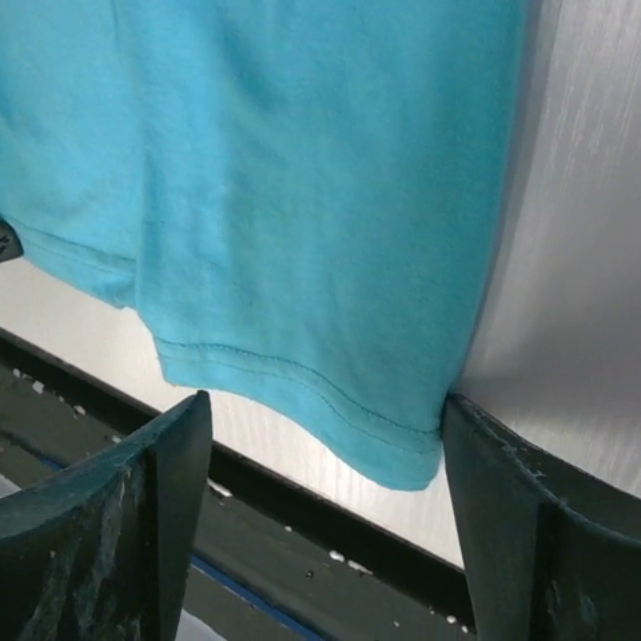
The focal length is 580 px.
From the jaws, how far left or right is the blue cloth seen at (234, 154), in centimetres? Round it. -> 2 centimetres left.
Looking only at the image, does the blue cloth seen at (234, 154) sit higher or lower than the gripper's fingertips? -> Higher.
